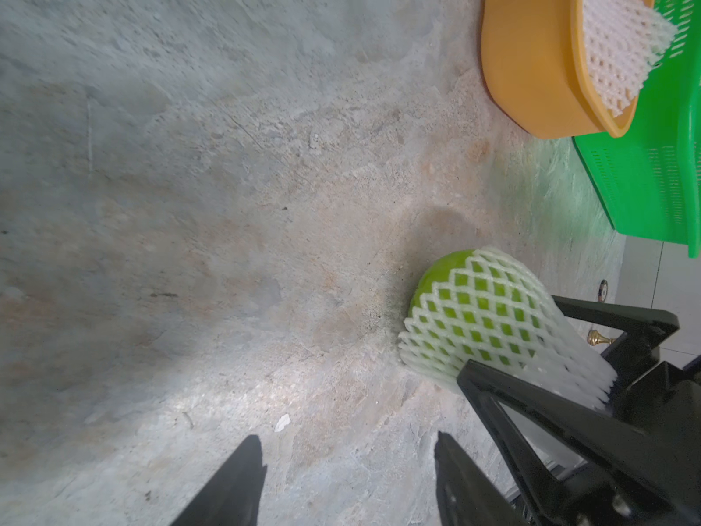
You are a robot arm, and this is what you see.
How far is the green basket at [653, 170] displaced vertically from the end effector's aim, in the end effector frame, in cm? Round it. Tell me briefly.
4 cm up in the tool frame.

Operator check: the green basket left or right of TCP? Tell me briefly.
Going by the photo, right.

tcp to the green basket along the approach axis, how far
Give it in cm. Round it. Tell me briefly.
The green basket: 26 cm.

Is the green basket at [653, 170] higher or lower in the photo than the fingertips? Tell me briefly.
In the photo, the green basket at [653, 170] appears higher than the fingertips.

